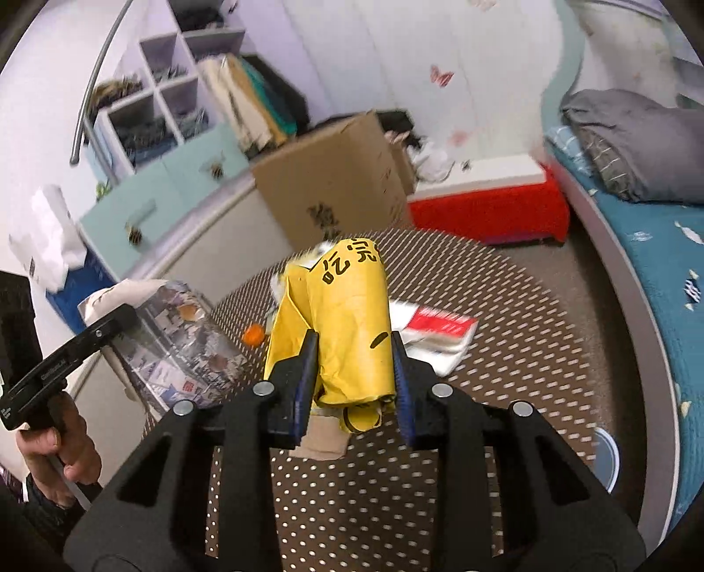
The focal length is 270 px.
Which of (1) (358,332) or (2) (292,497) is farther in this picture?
(2) (292,497)

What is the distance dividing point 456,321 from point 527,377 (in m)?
0.085

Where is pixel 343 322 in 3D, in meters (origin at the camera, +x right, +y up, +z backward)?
(-0.004, -0.022, -0.116)

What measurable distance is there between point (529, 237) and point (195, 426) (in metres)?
1.403

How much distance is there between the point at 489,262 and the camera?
0.934ft

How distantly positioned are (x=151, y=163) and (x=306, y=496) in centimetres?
99.6

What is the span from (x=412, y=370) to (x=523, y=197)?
1220mm

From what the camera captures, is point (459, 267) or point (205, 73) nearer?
point (459, 267)

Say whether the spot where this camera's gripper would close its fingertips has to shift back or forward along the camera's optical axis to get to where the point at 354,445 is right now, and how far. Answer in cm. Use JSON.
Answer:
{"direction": "forward", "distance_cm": 6.0}

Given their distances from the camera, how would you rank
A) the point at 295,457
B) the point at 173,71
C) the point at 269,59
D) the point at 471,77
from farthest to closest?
the point at 269,59, the point at 471,77, the point at 173,71, the point at 295,457

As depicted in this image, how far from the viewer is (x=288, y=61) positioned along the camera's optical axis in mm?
1118

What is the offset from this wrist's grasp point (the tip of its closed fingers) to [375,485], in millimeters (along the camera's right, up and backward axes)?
(15, -124, -27)

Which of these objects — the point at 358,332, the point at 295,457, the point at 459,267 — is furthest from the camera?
the point at 459,267

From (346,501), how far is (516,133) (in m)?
1.566

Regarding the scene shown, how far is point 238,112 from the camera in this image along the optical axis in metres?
0.936

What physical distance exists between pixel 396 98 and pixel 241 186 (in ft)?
2.961

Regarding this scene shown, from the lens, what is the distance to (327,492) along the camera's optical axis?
0.161 m

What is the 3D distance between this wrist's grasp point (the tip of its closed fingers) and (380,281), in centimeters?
3.4

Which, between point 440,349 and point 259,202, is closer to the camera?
point 440,349

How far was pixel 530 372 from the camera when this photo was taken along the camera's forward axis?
0.569 ft

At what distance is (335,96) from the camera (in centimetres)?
127.0

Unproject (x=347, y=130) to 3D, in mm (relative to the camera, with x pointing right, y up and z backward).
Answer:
(-19, 432, -752)

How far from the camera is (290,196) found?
969mm

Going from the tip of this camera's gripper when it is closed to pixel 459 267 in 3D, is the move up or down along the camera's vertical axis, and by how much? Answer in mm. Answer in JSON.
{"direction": "up", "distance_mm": 40}

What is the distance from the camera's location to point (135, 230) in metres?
0.624

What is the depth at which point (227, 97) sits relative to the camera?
0.879 m

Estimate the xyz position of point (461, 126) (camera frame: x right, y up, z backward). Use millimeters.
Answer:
(567, 760, -1195)
